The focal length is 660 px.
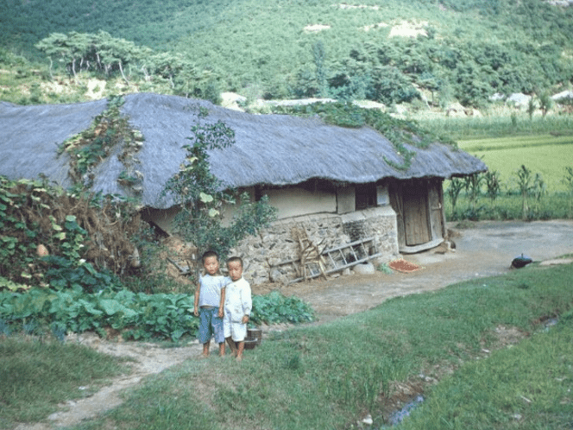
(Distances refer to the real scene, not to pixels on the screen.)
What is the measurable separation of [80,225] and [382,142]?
829 centimetres

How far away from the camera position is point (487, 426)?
525 cm

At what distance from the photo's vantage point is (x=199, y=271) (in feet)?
27.9

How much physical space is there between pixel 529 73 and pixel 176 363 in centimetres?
5107

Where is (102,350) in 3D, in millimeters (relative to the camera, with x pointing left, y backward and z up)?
(1825, -6549, -1338)

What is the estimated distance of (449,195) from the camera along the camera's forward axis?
2400 centimetres

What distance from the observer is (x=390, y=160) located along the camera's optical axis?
48.1 feet

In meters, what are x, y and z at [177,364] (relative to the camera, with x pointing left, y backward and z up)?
(0.99, -6.01, -1.36)

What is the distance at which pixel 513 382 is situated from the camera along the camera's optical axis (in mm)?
6321

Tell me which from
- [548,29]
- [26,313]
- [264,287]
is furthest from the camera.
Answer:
[548,29]

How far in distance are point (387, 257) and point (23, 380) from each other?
1079 cm

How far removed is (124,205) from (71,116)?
15.4 ft

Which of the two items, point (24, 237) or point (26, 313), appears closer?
point (26, 313)

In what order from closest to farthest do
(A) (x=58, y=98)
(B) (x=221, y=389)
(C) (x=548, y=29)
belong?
(B) (x=221, y=389) < (A) (x=58, y=98) < (C) (x=548, y=29)

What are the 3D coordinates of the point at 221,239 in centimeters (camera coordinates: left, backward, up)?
(77, -783, -29)

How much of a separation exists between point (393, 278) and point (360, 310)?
136 inches

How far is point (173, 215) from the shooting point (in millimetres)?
10796

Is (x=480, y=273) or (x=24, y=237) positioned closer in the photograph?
(x=24, y=237)

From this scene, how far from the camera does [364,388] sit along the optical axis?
244 inches

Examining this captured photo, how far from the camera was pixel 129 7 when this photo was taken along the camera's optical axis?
54549mm

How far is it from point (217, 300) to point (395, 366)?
6.65 feet

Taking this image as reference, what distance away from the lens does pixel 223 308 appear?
6.14 metres

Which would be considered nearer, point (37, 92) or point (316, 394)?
point (316, 394)
